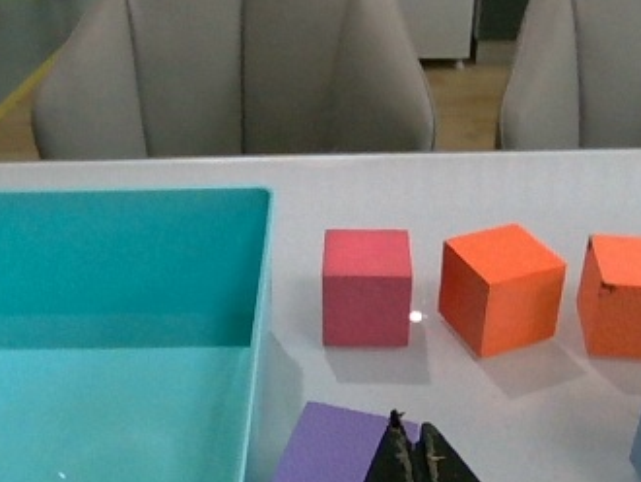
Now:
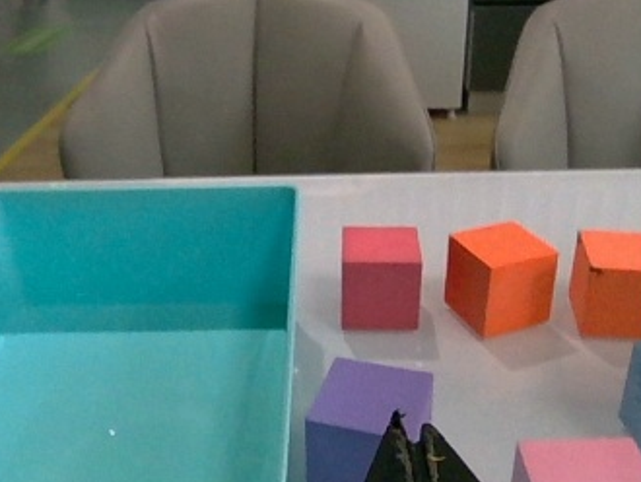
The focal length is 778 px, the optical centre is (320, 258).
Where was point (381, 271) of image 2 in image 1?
[366, 284]
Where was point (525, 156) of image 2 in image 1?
[533, 130]
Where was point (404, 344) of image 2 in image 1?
[392, 365]
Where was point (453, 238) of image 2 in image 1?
[448, 244]
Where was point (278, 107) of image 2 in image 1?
[267, 76]
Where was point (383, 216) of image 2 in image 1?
[376, 205]
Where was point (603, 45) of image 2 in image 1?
[620, 7]
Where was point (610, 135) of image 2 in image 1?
[626, 106]
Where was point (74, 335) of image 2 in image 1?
[28, 350]
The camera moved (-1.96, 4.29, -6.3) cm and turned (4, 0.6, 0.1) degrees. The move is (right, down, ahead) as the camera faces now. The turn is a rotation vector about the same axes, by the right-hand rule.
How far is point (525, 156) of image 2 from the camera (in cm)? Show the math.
In image 1: (533, 130)
Lens distortion: small
Without the rotation = (533, 130) rotated by (-4, -0.6, -0.1) degrees = (522, 185)
Parallax in y = 185 - 156 = 29 px
Pixels from centre = 185 - 258 = -73 px
Depth = (focal length · move down - pixels from centre · move ahead) / parallax = (778 · 4.29 - (-73) · (-6.3)) / 29 = (3337.62 - 459.9) / 29 = 2877.72 / 29 = 99.2 cm
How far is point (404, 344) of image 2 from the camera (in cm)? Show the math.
In image 1: (392, 365)
Lens distortion: small
Without the rotation = (392, 365) rotated by (-4, -0.6, -0.1) degrees = (385, 421)
Parallax in y = 421 - 344 = 77 px
Pixels from centre = 421 - 258 = 163 px
Depth = (focal length · move down - pixels from centre · move ahead) / parallax = (778 · 4.29 - 163 · (-6.3)) / 77 = (3337.62 - (-1026.9)) / 77 = 4364.52 / 77 = 56.7 cm
